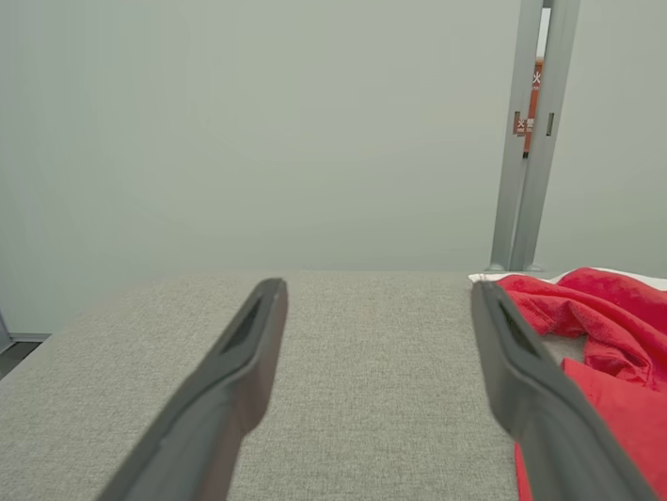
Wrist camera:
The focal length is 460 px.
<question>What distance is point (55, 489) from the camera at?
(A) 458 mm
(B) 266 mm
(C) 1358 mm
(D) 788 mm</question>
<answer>B</answer>
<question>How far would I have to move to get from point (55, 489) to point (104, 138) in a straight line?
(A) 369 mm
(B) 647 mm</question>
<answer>B</answer>
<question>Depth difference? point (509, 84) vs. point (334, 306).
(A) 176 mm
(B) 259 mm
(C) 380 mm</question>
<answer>B</answer>
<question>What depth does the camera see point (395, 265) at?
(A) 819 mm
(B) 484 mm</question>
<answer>A</answer>
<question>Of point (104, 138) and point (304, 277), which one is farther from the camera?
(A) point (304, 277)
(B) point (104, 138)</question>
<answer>B</answer>
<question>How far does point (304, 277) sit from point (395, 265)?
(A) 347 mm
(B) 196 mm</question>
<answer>A</answer>
